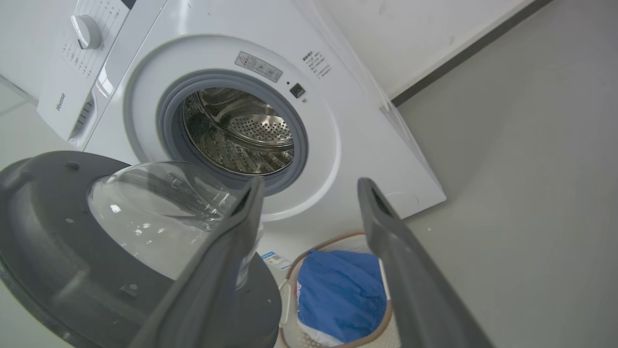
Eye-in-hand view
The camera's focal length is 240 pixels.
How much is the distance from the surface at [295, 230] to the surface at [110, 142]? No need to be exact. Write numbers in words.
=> Fifty-two centimetres
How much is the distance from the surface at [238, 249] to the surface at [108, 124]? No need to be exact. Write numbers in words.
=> Sixty-two centimetres
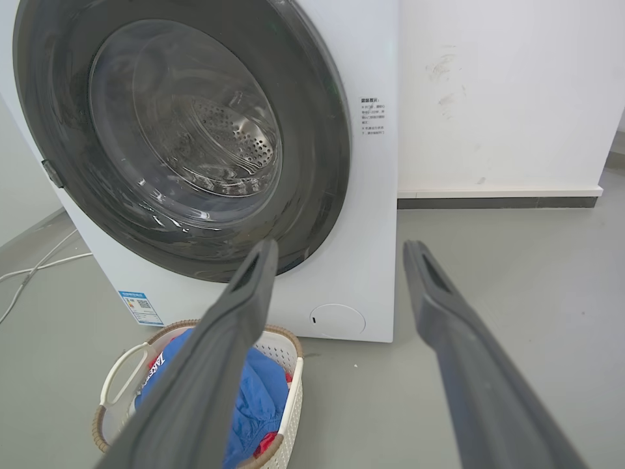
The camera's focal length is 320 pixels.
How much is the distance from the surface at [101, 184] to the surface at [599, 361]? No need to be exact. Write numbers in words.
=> Ninety-eight centimetres
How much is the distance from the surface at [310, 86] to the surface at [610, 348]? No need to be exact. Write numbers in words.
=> Seventy-eight centimetres
